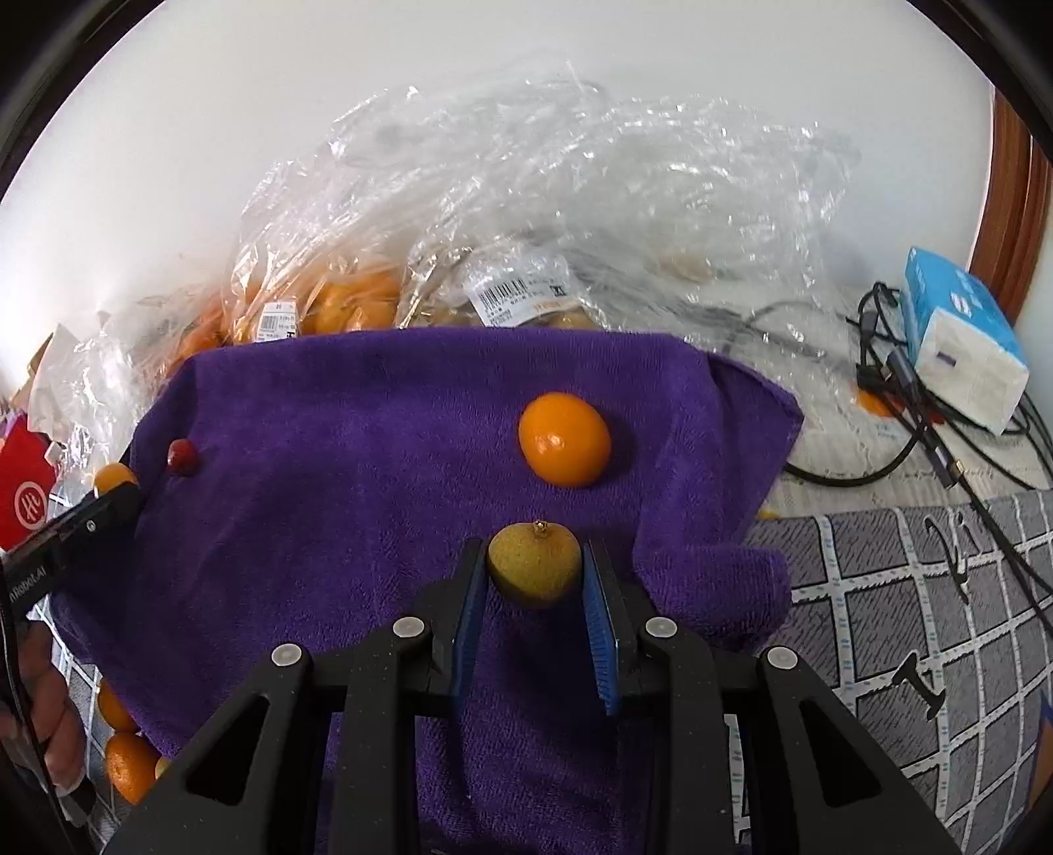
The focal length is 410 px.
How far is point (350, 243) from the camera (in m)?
0.240
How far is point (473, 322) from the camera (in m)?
0.192
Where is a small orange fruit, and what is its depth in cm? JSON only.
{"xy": [565, 440], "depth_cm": 13.7}
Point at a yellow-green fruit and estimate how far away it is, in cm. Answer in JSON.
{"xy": [535, 559], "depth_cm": 10.5}
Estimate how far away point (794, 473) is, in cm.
14.5
